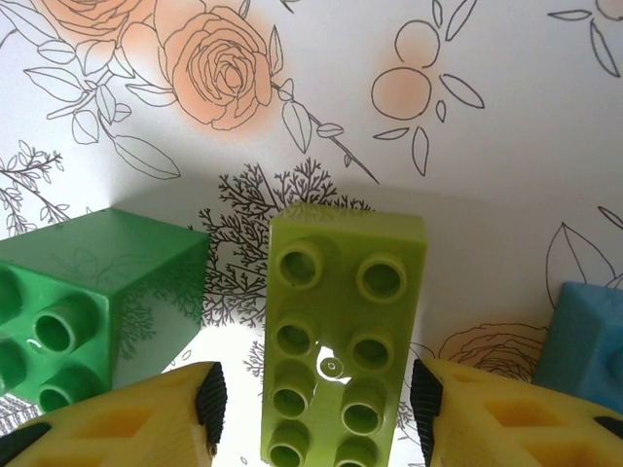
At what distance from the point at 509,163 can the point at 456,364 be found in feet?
0.15

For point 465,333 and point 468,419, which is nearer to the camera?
point 468,419

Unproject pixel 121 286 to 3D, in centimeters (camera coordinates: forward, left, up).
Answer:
(7.1, 3.6, -1.0)

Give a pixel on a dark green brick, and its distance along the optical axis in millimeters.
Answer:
(89, 303), 68 millimeters

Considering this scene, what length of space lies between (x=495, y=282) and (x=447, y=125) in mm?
38

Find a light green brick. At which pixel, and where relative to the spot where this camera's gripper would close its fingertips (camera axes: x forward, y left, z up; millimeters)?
(341,322), offset (-13, -4, 17)

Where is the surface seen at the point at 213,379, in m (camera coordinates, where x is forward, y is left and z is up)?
(0.085, 0.023, -0.033)

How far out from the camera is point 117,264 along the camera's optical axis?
0.08m

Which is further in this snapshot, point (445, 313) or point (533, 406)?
point (445, 313)

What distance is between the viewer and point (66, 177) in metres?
0.11

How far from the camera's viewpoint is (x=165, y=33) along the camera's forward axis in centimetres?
9.0

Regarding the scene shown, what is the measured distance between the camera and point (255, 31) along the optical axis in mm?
85

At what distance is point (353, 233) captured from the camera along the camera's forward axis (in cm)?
7.4

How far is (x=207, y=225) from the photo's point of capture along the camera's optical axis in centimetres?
10.2

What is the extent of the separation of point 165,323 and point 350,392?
0.05m

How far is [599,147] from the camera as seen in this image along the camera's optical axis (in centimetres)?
7.7

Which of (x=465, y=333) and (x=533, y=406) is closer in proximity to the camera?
(x=533, y=406)

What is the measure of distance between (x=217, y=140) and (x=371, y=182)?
0.129 feet

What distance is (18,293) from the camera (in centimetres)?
7.1
